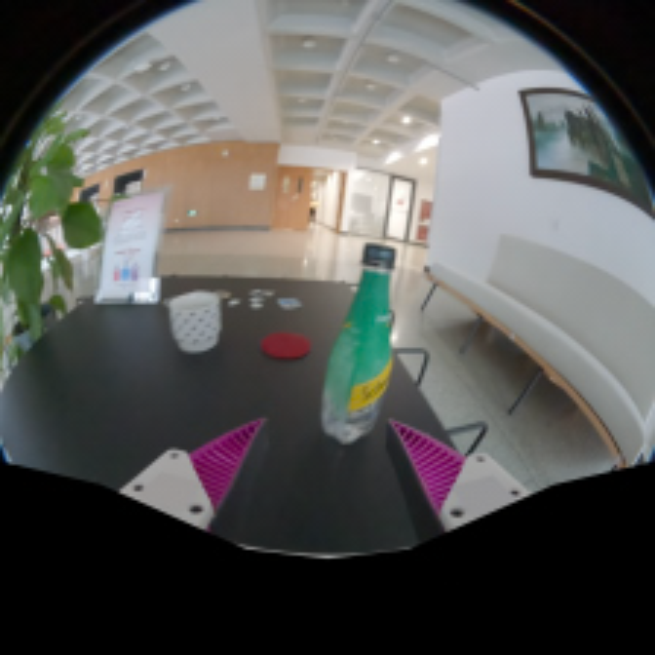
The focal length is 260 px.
Locate the green plastic bottle in 3D relative to the camera. Output x, y, z in centimetres, where the axes are x right, y down, z forward.
(3.0, 2.3, 22.6)

Measured from the camera, what are the coordinates of the white patterned cup along x right, y down, z forward? Please use centimetres.
(-20.9, -1.1, 37.3)

